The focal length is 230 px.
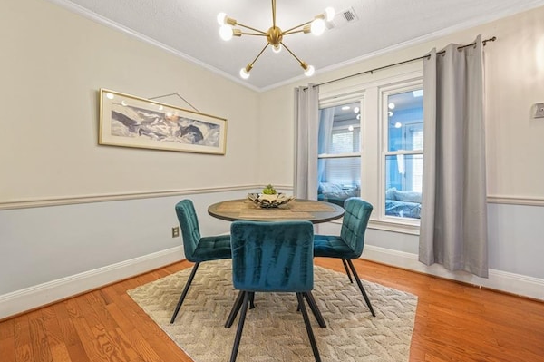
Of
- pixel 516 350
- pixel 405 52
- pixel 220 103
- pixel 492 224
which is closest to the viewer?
pixel 516 350

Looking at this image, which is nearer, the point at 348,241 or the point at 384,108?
the point at 348,241

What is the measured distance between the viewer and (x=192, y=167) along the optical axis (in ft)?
9.46

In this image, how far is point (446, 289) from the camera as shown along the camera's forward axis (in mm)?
2155

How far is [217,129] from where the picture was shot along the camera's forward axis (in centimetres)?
313

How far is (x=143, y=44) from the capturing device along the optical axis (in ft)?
7.73

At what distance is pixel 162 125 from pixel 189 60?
91 cm

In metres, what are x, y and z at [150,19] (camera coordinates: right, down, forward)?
(-1.11, -1.47, 2.06)

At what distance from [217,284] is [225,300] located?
303 millimetres

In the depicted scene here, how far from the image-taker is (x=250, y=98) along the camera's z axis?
369 centimetres

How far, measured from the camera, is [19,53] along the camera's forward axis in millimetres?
1648

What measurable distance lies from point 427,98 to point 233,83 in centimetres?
245

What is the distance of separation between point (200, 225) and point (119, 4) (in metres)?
2.37

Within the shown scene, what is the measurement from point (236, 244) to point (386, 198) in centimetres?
222

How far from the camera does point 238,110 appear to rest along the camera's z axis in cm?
349

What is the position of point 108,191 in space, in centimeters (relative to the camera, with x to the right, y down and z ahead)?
(-155, 10, 215)

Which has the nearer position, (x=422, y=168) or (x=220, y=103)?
(x=422, y=168)

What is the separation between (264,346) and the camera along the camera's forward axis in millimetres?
1426

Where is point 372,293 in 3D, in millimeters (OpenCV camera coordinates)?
(871, 977, 2050)

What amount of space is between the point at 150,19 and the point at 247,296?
245cm

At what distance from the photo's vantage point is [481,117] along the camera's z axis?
207 cm

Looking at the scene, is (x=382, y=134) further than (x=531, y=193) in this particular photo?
Yes

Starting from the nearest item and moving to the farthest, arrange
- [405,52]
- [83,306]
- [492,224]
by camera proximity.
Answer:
[83,306]
[492,224]
[405,52]
